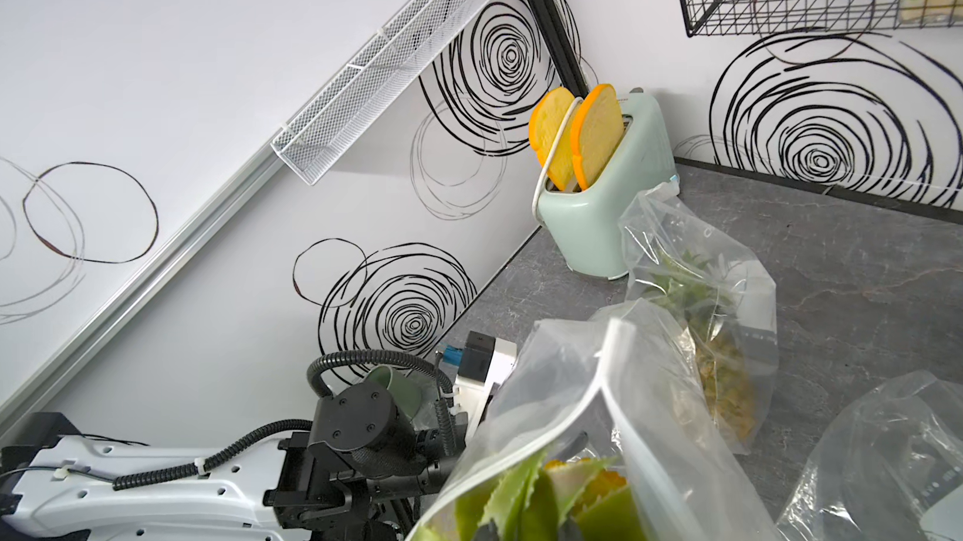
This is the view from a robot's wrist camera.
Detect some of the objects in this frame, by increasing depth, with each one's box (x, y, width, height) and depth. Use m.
toy bread slice: [570, 84, 54, 106], 0.506 m
toy bread slice: [529, 87, 46, 104], 0.542 m
mint green toaster: [534, 92, 142, 187], 0.545 m

